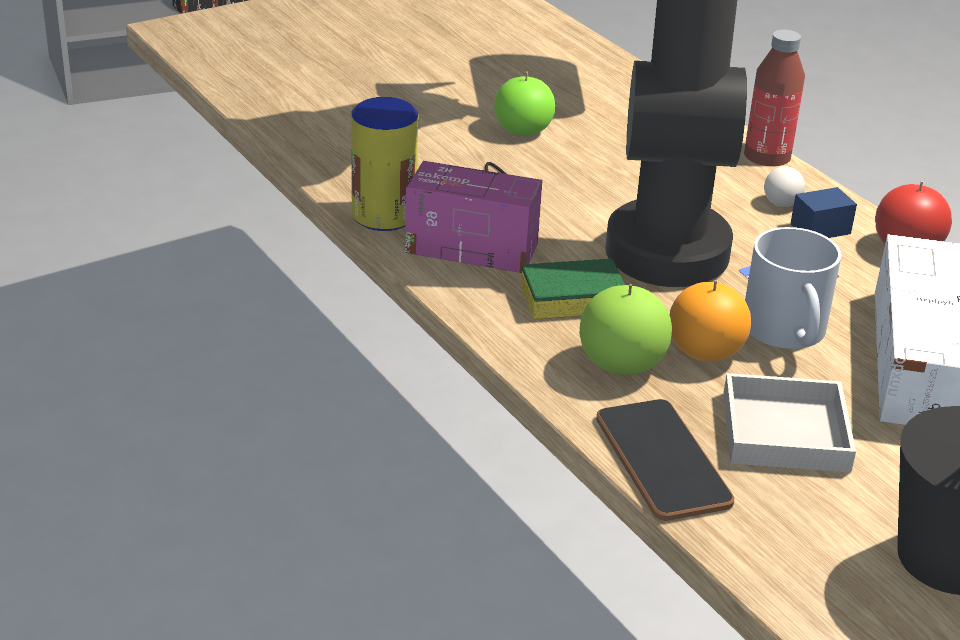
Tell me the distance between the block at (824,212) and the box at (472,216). Somewhere around 1.2 feet.
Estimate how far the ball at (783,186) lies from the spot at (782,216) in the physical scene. Roughly 0.1 feet.
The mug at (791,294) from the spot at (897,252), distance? Around 0.4 feet.
